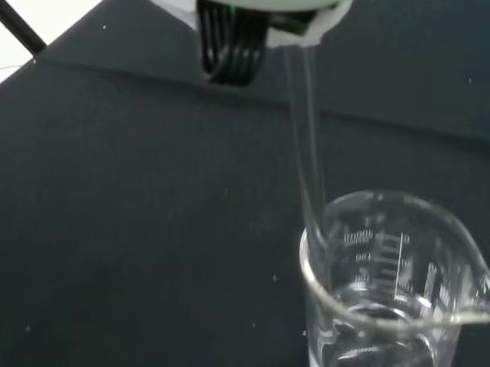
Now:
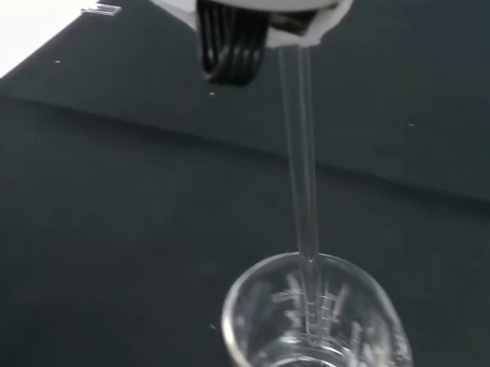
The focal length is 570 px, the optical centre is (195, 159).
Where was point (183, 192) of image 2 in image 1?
[237, 150]
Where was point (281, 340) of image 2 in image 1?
[351, 286]
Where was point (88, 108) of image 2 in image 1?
[138, 71]
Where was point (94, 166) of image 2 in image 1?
[147, 126]
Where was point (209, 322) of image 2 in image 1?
[274, 275]
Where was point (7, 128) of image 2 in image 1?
[60, 91]
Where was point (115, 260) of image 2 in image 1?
[174, 215]
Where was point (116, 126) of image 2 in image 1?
[167, 88]
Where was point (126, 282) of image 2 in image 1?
[185, 235]
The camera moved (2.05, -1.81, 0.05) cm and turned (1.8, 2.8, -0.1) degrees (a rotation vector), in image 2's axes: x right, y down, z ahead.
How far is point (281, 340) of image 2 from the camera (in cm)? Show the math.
In image 1: (351, 286)
Lens distortion: small
With the camera's turn undone = (351, 286) rotated by (-1.8, -2.8, 0.1) degrees = (322, 304)
Parallax in x = 322 − 281 = 41 px
Pixels from centre = 322 − 195 = 127 px
Depth = (focal length × move right − pixels from centre × move ahead) / parallax = (570 × 2.05 − 127 × 0.05) / 41 = (1168.5 − 6.35) / 41 = 1162.15 / 41 = 28.3 cm
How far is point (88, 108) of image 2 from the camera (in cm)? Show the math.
In image 1: (138, 71)
Lens distortion: small
With the camera's turn undone = (138, 71) rotated by (-1.8, -2.8, 0.1) degrees = (110, 89)
Parallax in x = 110 − 88 = 22 px
Pixels from centre = 110 − 195 = -85 px
Depth = (focal length × move right − pixels from centre × move ahead) / parallax = (570 × 2.05 − (-85) × 0.05) / 22 = (1168.5 − (-4.25)) / 22 = 1172.75 / 22 = 53.3 cm
